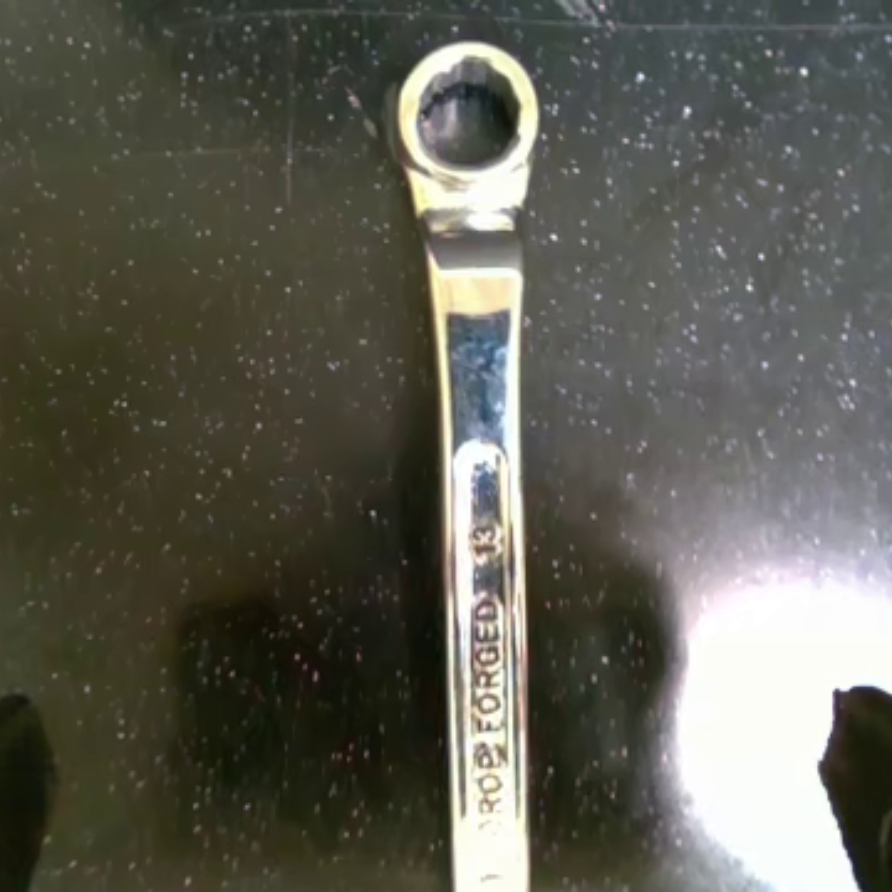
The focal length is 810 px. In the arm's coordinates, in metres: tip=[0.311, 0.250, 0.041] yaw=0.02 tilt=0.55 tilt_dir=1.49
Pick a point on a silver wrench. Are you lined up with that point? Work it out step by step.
Silver wrench: at (467, 97)
Where the gripper would land: (421, 688)
Offset right in the picture ≈ 0.006 m
Offset up in the picture ≈ 0.097 m
Picture right, in the arm's axes = (cos(yaw), sin(yaw)) = (cos(0.02), sin(0.02)) = (1.000, 0.020)
Picture up, in the arm's axes = (-sin(yaw), cos(yaw)) = (-0.020, 1.000)
Move = offset right × picture right + offset up × picture up = 0.006 × (1.000, 0.020) + 0.097 × (-0.020, 1.000) = (0.004, 0.097) m
Goal = tip + move = (0.311, 0.250) + (0.004, 0.097) = (0.315, 0.347) m
Distance to move = √(0.004² + 0.097²) = 0.097 m
Lined up (within 0.02 m)? 0.097 ≥ 0.02, so no
